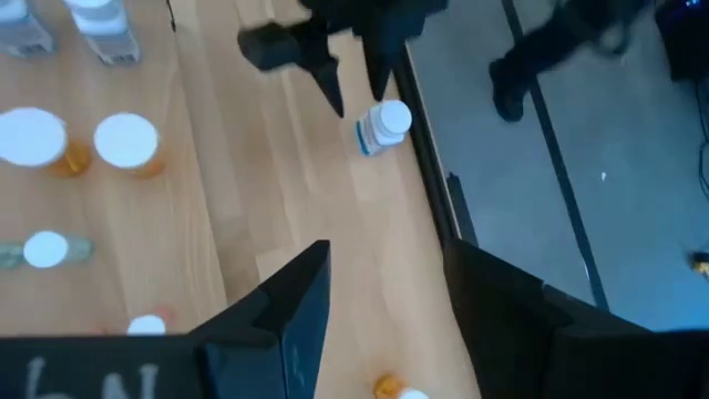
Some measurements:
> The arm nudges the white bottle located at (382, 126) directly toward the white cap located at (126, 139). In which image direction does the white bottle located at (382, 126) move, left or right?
Left.
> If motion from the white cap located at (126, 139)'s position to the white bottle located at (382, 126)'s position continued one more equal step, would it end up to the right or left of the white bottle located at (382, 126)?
Right.
